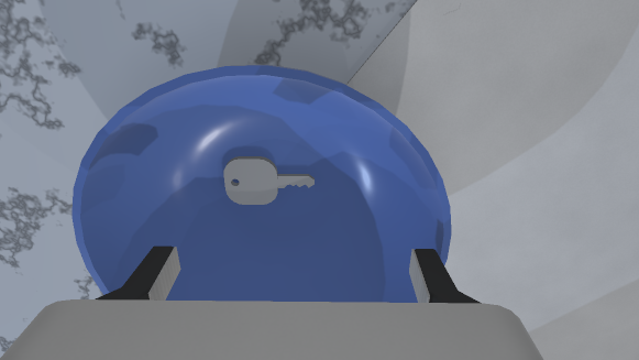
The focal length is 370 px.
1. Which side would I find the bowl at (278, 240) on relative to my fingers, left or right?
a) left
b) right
a
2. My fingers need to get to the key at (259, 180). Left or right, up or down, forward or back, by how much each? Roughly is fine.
Left 2 centimeters, up 1 centimeter and forward 4 centimeters.
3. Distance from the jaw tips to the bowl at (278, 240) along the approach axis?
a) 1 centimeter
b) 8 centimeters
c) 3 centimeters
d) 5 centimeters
d
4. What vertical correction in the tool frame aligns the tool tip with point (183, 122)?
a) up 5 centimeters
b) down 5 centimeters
a
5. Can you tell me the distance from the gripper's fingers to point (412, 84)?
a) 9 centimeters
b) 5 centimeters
a
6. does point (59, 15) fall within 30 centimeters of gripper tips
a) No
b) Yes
b
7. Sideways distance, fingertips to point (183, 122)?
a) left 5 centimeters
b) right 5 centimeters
a
